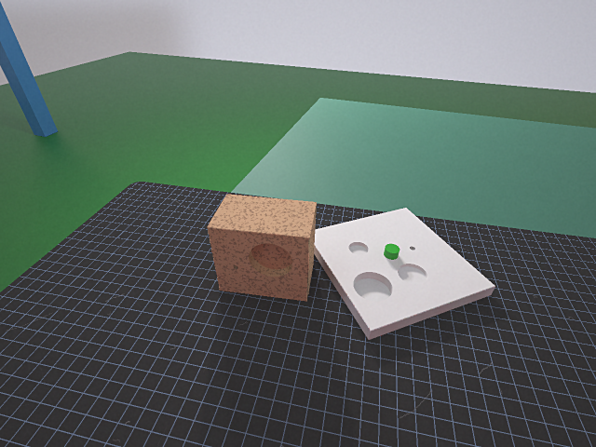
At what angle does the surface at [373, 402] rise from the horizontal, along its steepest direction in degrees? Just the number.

0

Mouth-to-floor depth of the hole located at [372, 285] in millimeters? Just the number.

9

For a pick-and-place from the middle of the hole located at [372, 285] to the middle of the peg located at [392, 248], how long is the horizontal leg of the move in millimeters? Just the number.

49

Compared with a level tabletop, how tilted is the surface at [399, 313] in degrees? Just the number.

0

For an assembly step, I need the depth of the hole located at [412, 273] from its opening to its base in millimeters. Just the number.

4

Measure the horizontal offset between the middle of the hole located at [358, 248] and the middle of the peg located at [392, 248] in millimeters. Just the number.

33

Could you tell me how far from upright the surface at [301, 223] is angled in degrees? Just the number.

90

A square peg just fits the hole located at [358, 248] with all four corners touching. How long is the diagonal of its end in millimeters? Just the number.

20

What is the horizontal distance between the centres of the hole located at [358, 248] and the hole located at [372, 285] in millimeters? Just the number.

52

